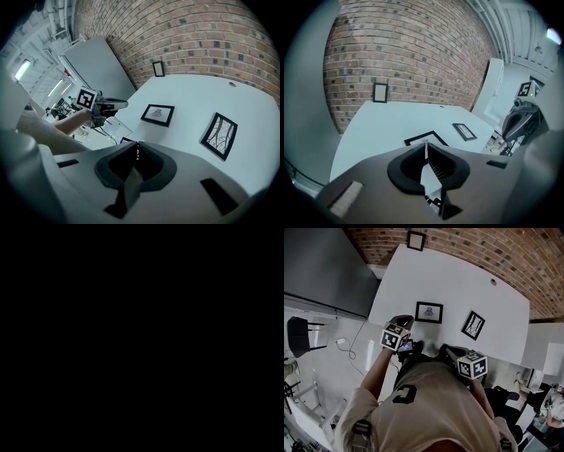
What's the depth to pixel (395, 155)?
~6.0 cm
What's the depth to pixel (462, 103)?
~107.5 cm
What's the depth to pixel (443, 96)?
~78.5 cm
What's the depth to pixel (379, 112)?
~35.4 cm
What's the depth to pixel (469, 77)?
~84.1 cm
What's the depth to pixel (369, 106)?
~37.9 cm
